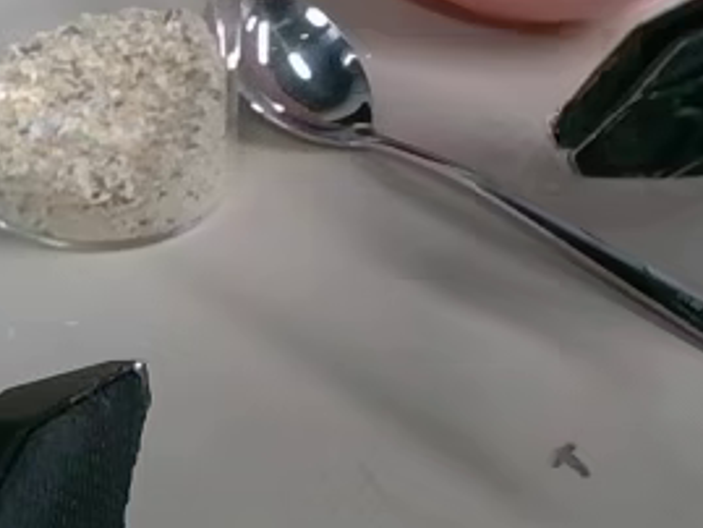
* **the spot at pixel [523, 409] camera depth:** 18.9 cm
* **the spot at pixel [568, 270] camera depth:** 22.2 cm
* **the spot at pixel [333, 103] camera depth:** 26.3 cm
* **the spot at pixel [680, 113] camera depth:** 19.7 cm
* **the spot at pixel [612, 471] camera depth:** 17.9 cm
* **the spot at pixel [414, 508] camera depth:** 16.9 cm
